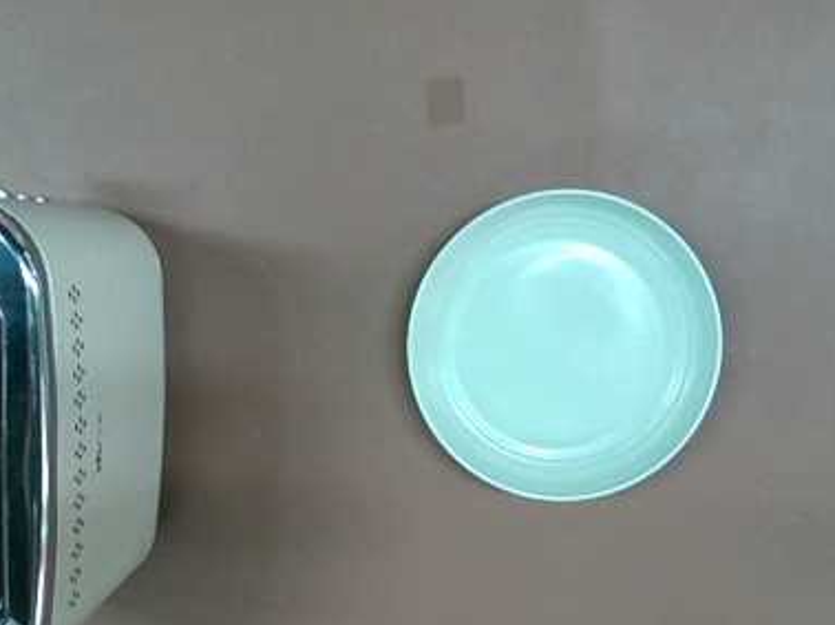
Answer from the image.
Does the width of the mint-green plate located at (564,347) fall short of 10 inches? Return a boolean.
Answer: True
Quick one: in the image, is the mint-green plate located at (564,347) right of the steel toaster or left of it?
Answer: Right.
